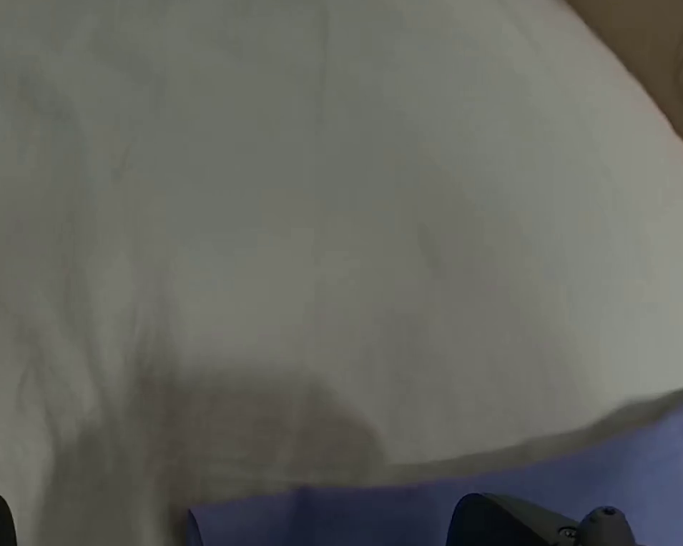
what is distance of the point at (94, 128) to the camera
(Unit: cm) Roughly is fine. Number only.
14
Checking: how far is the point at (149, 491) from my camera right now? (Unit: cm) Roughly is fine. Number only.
9
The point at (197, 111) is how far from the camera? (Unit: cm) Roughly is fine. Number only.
16
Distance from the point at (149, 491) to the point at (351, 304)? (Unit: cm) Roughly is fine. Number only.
9
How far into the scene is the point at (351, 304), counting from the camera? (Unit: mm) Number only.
136
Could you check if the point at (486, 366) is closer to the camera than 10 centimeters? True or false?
false
